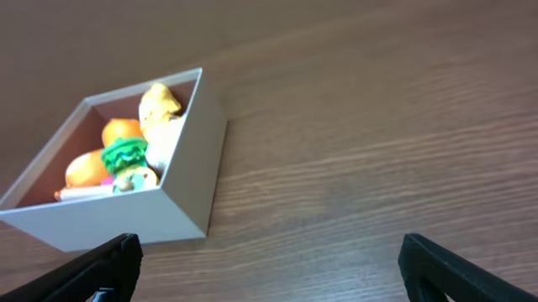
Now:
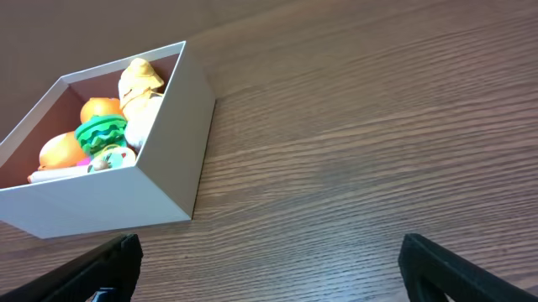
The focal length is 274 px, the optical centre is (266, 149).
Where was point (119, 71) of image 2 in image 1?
[139, 95]
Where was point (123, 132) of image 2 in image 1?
[144, 153]
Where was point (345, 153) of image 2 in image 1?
[351, 177]
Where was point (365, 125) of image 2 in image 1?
[369, 149]
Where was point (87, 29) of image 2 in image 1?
[106, 52]
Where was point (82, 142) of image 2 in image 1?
[107, 162]
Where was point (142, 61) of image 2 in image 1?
[162, 87]
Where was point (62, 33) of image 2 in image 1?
[84, 56]
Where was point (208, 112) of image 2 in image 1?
[222, 134]
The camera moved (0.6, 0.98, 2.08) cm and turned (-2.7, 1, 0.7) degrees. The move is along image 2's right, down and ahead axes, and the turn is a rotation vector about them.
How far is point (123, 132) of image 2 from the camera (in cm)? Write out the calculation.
Same point in image 1: (144, 153)
Lens distortion: small
Corrected for the turn = (144, 153) rotated by (2.7, -1, -0.7) degrees = (138, 142)
Shift in x = 138 - 123 = 15 px
Pixels from centre = 138 - 266 = -128 px
Depth = (focal length * move right - pixels from centre * move ahead) / shift = (274 * 0.6 - (-128) * 2.08) / 15 = (164.4 - (-266.24)) / 15 = 430.64 / 15 = 28.7 cm
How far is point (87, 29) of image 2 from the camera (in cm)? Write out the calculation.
Same point in image 1: (106, 52)
Lens distortion: small
Corrected for the turn = (106, 52) rotated by (2.7, -1, -0.7) degrees = (95, 38)
Shift in y = 38 - 29 = 9 px, too small to triangulate
Depth by eye ~ 57.2 cm
